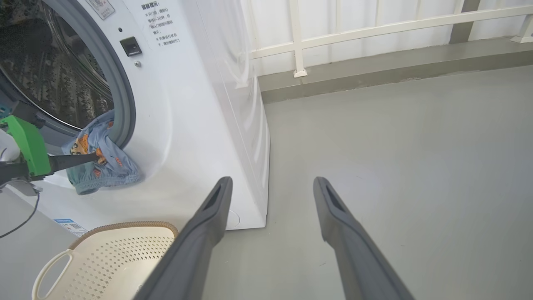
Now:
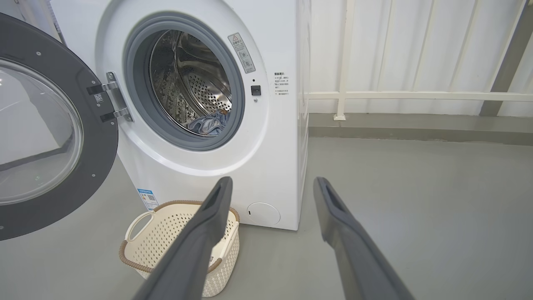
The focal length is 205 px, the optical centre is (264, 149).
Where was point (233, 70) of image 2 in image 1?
[81, 20]
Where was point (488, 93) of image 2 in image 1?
[459, 14]
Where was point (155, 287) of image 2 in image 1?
on the gripper
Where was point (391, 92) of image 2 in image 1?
[352, 32]
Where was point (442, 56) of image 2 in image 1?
out of view
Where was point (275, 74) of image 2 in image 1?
[143, 8]
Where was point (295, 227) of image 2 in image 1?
[262, 223]
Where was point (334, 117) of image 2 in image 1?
[295, 74]
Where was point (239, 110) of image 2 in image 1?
[122, 85]
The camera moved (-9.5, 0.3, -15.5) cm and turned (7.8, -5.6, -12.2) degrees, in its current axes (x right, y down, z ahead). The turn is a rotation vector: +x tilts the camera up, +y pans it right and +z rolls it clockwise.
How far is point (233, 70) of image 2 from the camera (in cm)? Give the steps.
In image 1: (81, 20)
Lens distortion: too large to triangulate
Estimated depth ≈ 42.7 cm
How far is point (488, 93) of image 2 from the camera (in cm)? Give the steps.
In image 1: (459, 14)
Lens distortion: too large to triangulate
Estimated depth ≈ 96.4 cm
